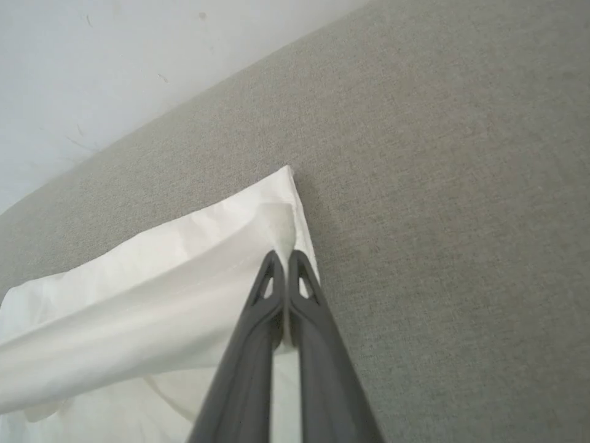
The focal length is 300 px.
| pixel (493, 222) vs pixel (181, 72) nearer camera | pixel (493, 222) |
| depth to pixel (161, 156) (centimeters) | 35 |
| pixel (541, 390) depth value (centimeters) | 14 |
